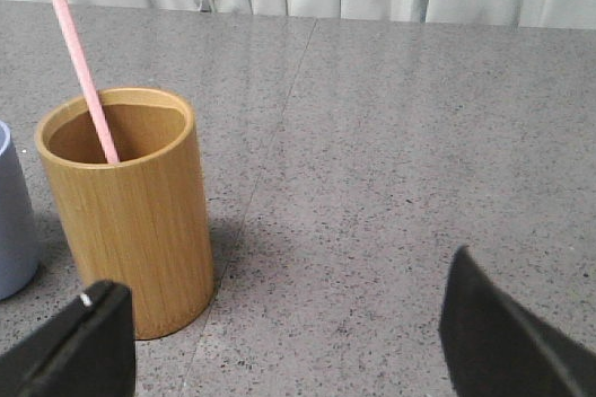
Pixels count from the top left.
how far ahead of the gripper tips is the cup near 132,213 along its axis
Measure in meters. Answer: 0.158 meters more.
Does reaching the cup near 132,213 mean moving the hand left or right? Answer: Going by the photo, left.
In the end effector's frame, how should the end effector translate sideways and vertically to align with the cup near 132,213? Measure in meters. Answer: Move the gripper 0.075 meters left and 0.052 meters down.
